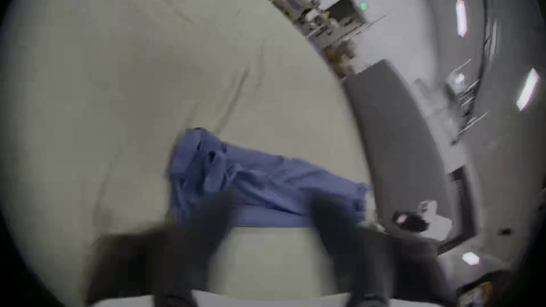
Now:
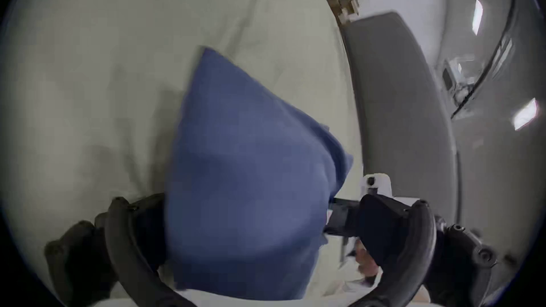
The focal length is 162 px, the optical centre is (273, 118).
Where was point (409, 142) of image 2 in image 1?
[407, 167]
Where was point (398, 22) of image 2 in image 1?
[388, 68]
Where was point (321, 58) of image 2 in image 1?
[331, 131]
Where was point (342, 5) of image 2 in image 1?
[341, 52]
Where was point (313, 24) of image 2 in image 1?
[324, 109]
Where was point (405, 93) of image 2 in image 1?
[398, 131]
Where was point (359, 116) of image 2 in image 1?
[366, 157]
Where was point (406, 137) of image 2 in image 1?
[404, 164]
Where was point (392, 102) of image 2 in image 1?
[389, 140]
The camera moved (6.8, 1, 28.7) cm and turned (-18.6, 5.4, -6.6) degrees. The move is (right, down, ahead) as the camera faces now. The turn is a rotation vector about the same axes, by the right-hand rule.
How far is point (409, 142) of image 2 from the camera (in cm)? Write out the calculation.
Match in image 1: (407, 167)
Lens distortion: too large to triangulate
Depth: about 56.7 cm
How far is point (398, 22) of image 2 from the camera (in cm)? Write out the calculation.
Match in image 1: (388, 68)
Lens distortion: too large to triangulate
Depth: about 75.8 cm
